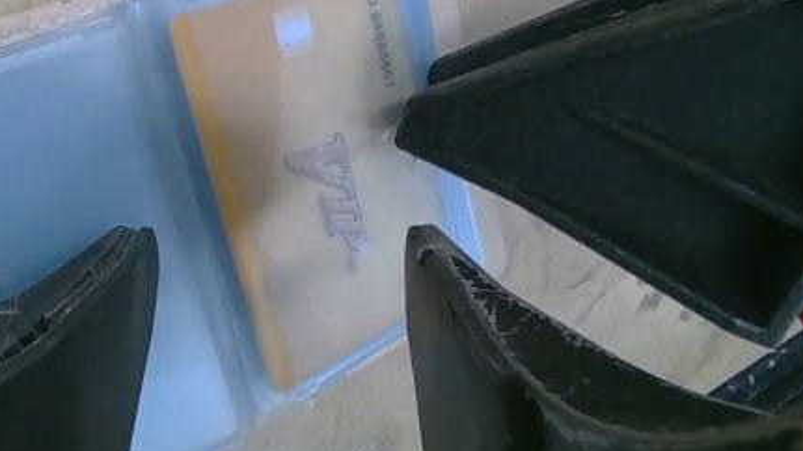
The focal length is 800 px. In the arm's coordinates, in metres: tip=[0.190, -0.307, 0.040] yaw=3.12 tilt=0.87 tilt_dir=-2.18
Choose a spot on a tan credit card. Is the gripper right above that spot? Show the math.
Tan credit card: at (293, 60)
Spot straight below the gripper: (207, 210)
Offset right in the picture ≈ 0.019 m
Offset up in the picture ≈ 0.032 m
Picture right, in the arm's axes = (cos(yaw), sin(yaw)) = (cos(3.12), sin(3.12)) = (-1.000, 0.022)
Picture up, in the arm's axes = (-sin(yaw), cos(yaw)) = (-0.022, -1.000)
Move = offset right × picture right + offset up × picture up = 0.019 × (-1.000, 0.022) + 0.032 × (-0.022, -1.000) = (-0.020, -0.032) m
New position = tip + move = (0.190, -0.307) + (-0.020, -0.032) = (0.170, -0.339) m
Length of the move = √((-0.020)² + (-0.032)²) = 0.038 m
Lined up (within 0.02 m)? 0.038 ≥ 0.02, so no
